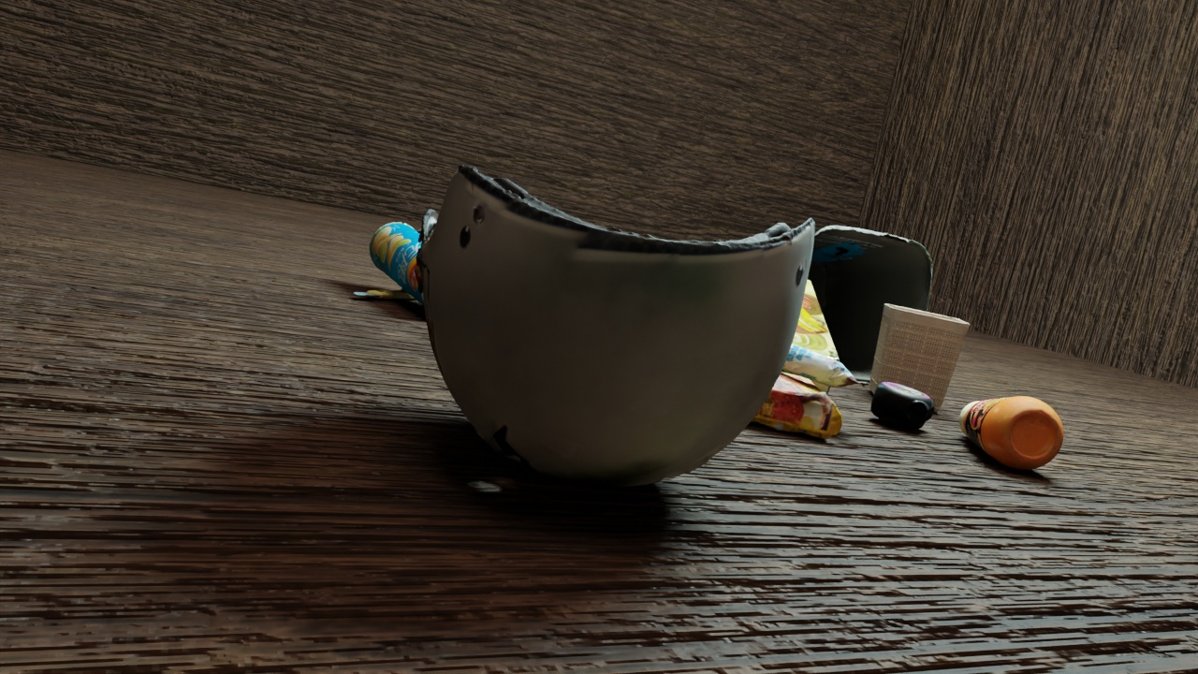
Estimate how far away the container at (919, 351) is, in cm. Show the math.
Opposite edges: (966, 321), (937, 411)
True size ≈ 11.4 cm
Size in pixels = sqrt((966 - 937)^2 + (411 - 321)^2) = 95 px
Focal length ≈ 860 px
Depth = focal length * true size / size in pixels = 860 * 11.4 / 95 = 103.2 cm
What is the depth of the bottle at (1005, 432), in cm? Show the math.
Opposite edges: (961, 431), (1063, 432)
True size ≈ 9.8 cm
Size in pixels = sqrt((1063 - 961)^2 + (432 - 431)^2) = 102 px
Depth = focal length * true size / size in pixels = 860 * 9.8 / 102 = 82.6 cm
